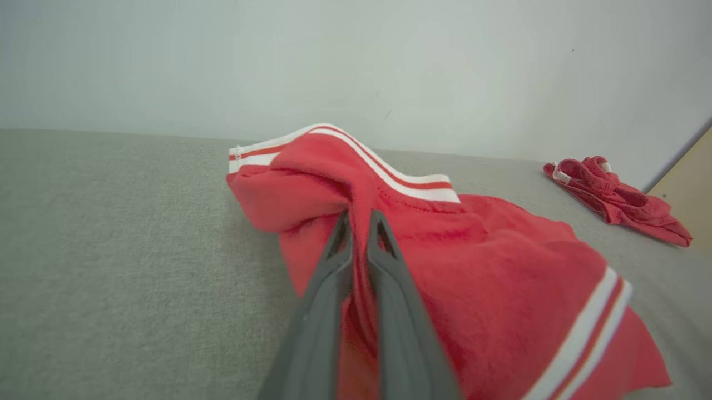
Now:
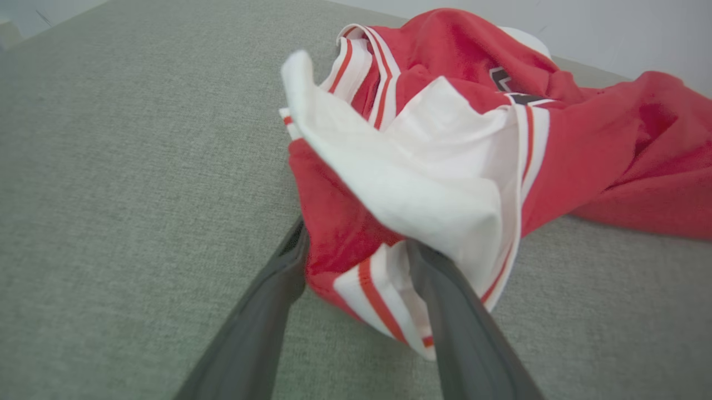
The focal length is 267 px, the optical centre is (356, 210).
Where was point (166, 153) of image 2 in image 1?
out of view
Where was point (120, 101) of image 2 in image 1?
out of view
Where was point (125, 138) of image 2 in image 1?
out of view
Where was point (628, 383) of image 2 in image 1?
out of view
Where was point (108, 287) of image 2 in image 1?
out of view
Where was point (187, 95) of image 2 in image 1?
out of view
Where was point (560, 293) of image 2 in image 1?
out of view
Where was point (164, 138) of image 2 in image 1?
out of view
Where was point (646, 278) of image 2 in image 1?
out of view
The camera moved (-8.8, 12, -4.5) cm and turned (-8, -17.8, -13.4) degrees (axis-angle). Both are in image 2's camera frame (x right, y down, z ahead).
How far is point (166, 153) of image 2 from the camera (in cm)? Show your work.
Same point in image 1: out of view, so can't triangulate
Estimated depth ≈ 13.1 cm
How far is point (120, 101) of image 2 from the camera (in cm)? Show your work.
Same point in image 1: out of view, so can't triangulate
Estimated depth ≈ 14.6 cm
